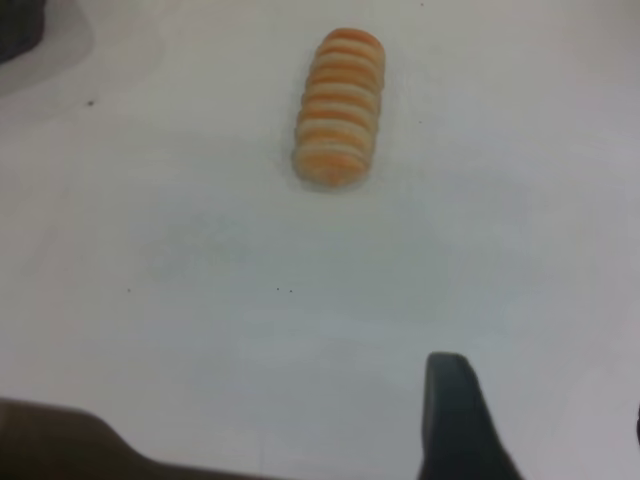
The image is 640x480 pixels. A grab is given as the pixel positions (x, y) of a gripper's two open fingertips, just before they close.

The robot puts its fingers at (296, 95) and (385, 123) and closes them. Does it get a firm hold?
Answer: Yes

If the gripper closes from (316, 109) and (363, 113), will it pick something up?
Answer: No

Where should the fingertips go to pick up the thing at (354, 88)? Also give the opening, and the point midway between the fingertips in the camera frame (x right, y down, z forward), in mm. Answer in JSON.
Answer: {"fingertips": [[288, 106], [389, 122]], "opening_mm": 83, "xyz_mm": [20, -107, 497]}

